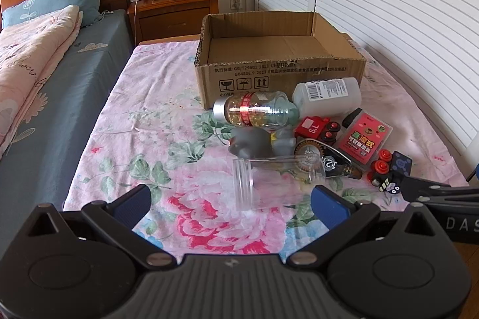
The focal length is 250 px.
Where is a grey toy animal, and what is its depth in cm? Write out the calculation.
Position in the image: (249, 143)
Edges: (229, 142), (270, 142)
Span in pixels = 270 − 229 = 41 px
True span ≈ 4.5 cm
Depth = focal length × true span / span in pixels = 250 × 4.5 / 41 = 27.4 cm
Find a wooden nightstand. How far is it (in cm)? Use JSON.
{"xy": [178, 13], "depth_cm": 115.2}
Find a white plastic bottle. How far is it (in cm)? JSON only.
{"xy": [324, 98], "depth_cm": 29.6}
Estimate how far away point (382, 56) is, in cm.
58.4
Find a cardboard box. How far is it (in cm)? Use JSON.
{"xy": [246, 52], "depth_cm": 47.9}
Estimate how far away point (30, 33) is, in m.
0.774
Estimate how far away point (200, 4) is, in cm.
114.5
